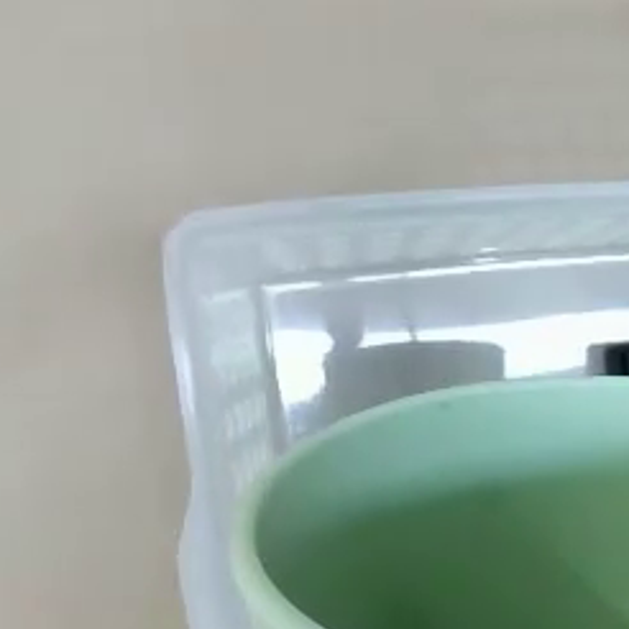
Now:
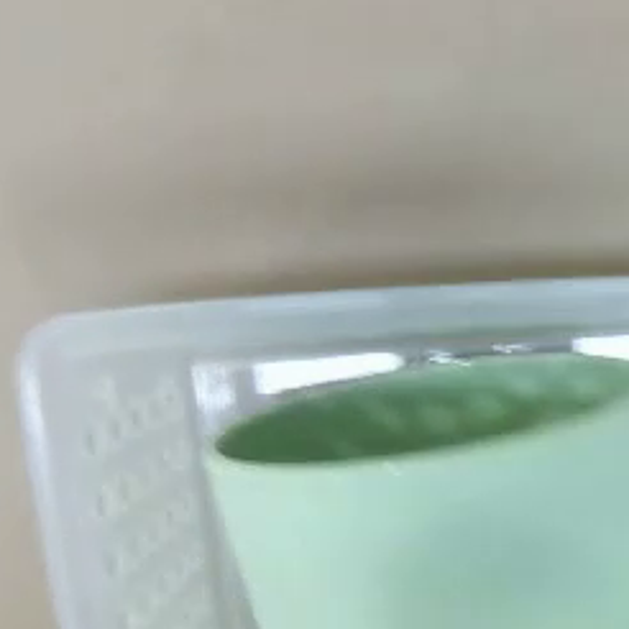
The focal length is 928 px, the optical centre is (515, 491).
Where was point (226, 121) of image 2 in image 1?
[262, 118]
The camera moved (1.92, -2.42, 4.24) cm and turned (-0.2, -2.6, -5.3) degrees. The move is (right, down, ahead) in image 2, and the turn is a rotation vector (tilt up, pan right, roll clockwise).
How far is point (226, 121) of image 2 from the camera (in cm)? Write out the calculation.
In image 1: (262, 118)
Lens distortion: too large to triangulate
Estimated depth ~ 20.8 cm
